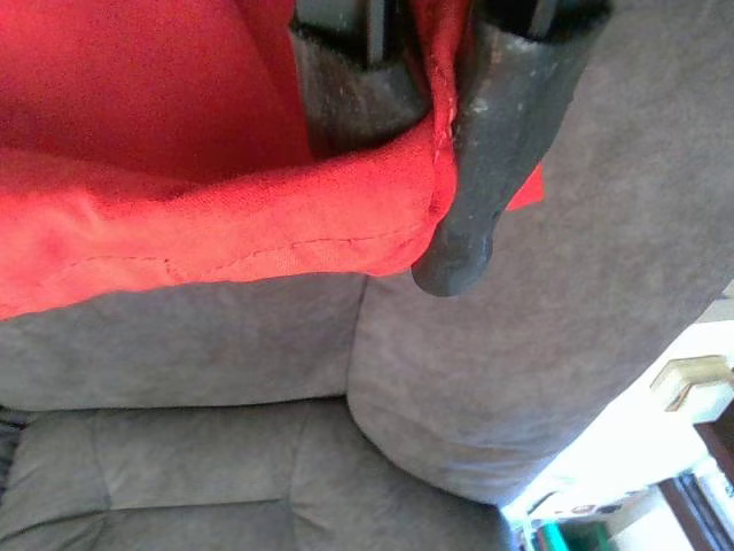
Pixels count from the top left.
Give the pixel coordinates of the red hem. If it isn't there, say "absent".
(264, 242)
